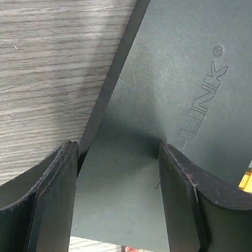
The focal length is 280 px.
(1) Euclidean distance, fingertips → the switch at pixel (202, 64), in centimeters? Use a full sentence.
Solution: The switch at pixel (202, 64) sits 6.2 centimetres from the gripper's fingertips.
